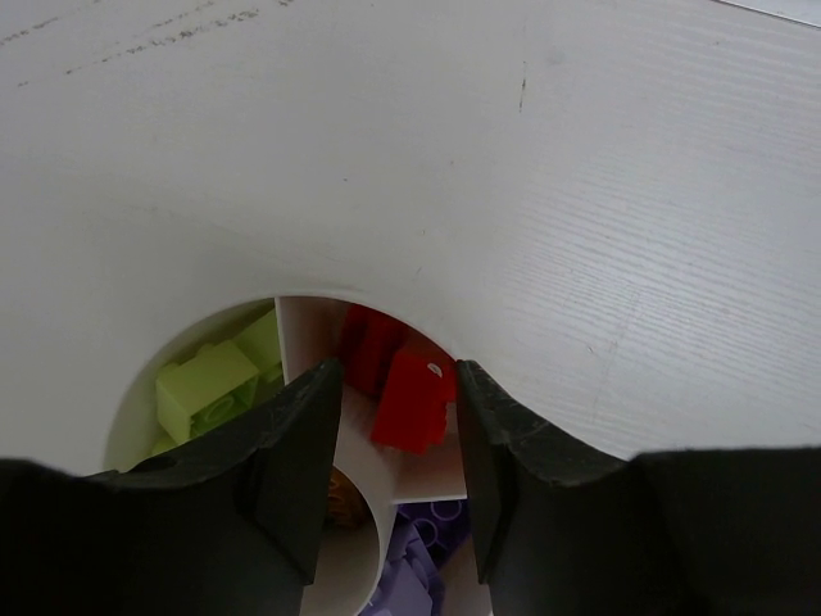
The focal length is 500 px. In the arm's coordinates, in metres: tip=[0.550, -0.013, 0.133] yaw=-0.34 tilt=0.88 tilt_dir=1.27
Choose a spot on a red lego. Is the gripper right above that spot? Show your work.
Red lego: at (412, 422)
Going straight down, the gripper lands at: (399, 363)
Gap right in the picture: about 0.005 m
Gap up in the picture: about -0.020 m
Picture right, in the arm's axes = (cos(yaw), sin(yaw)) = (cos(-0.34), sin(-0.34)) = (0.943, -0.333)
Picture up, in the arm's axes = (-sin(yaw), cos(yaw)) = (0.333, 0.943)
Move = gap right * picture right + gap up * picture up = 0.005 * (0.943, -0.333) + (-0.020) * (0.333, 0.943) = (-0.002, -0.021) m
Goal = tip + move = (0.550, -0.013) + (-0.002, -0.021) = (0.548, -0.034) m
Distance to move = sqrt((-0.002)^2 + (-0.021)^2) = 0.021 m
Lined up (within 0.02 m)? 0.021 >= 0.02, so no
